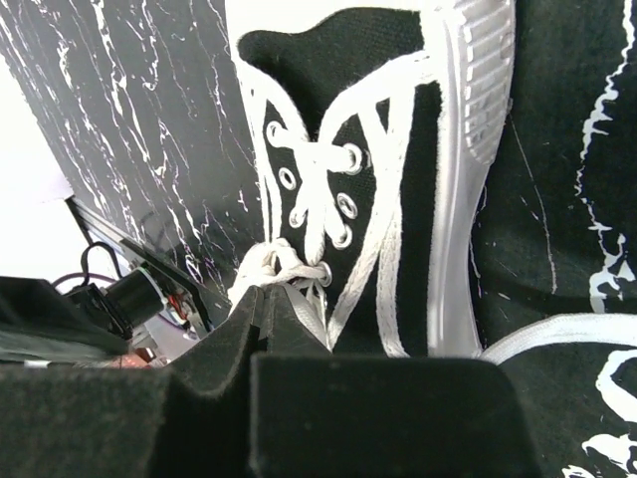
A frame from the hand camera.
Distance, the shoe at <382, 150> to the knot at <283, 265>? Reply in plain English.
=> Close to 5.8 centimetres.
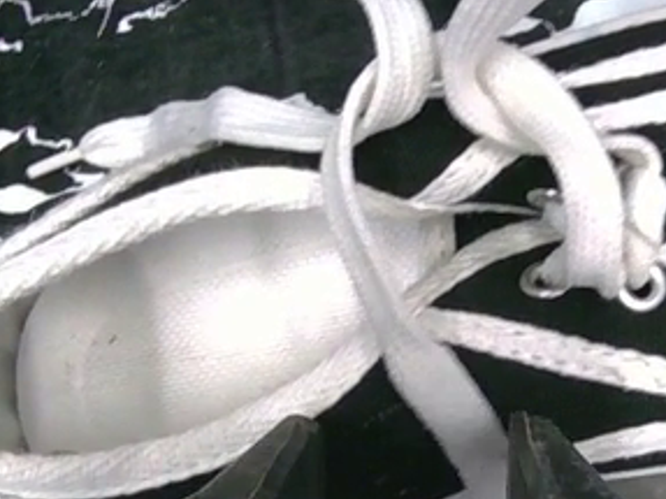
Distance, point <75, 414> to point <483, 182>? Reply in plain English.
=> Close to 8.5 centimetres.
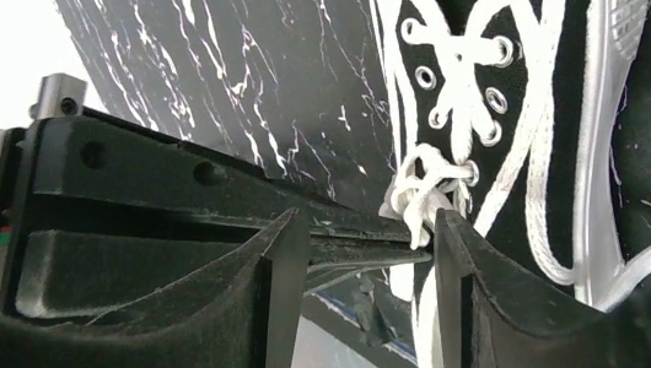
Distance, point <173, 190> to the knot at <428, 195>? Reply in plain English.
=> Close to 7.9 centimetres.
